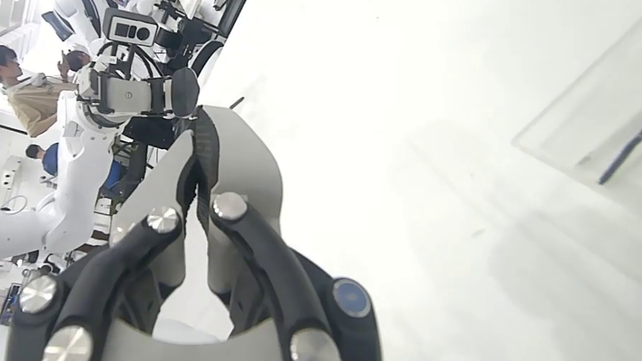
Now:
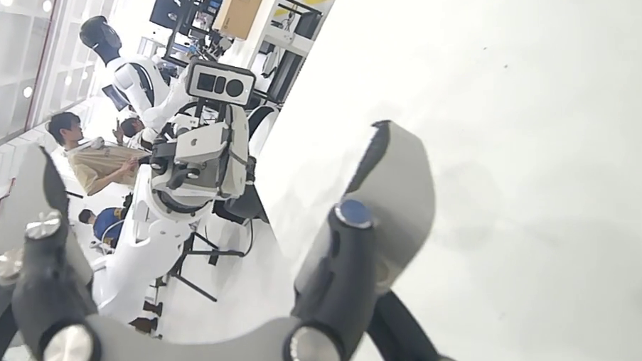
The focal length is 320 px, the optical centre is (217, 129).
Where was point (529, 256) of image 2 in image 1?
[368, 148]
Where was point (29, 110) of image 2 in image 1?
out of view
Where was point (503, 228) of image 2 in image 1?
[359, 133]
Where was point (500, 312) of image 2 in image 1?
[348, 184]
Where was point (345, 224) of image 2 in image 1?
moved
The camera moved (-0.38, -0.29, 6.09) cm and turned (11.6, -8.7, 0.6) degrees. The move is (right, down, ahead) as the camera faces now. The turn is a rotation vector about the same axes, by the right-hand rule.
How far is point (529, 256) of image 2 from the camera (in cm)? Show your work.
Match in image 1: (368, 148)
Lens distortion: small
Without the rotation = (368, 148) rotated by (-11.6, 8.7, -0.6) degrees = (440, 218)
Disparity in x = 440 - 529 = -89 px
Pixels from centre = 440 - 217 = 223 px
Depth = (focal length · move right - pixels from centre · move ahead) / disparity = (320 · (-0.38) - 223 · 6.09) / (-89) = (-121.6 - 1358.07) / (-89) = -1479.67 / (-89) = 16.6 cm
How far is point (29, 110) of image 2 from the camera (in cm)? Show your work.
Match in image 1: out of view, so can't triangulate
Depth by eye ≈ 533.2 cm
